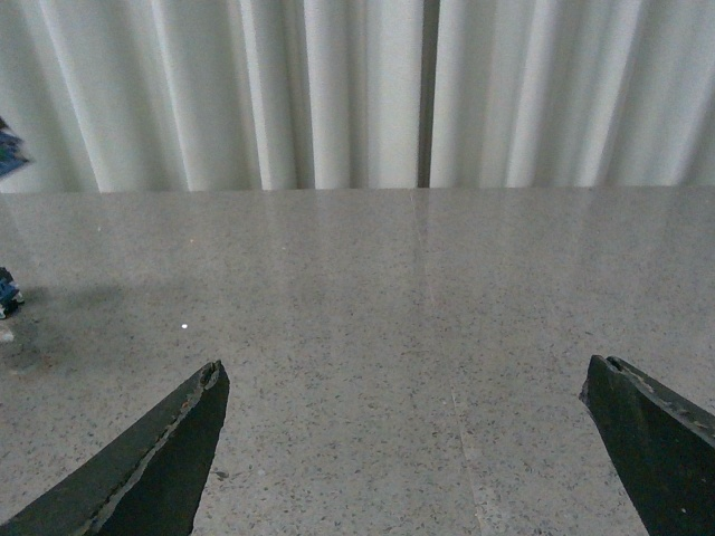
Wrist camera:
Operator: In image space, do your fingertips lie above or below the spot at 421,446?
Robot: above
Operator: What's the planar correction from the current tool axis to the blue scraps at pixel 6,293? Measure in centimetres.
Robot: 32.8 left, 14.6 down
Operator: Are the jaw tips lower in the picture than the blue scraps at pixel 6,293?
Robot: yes
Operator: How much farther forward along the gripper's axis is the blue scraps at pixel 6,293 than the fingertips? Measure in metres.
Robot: 0.260
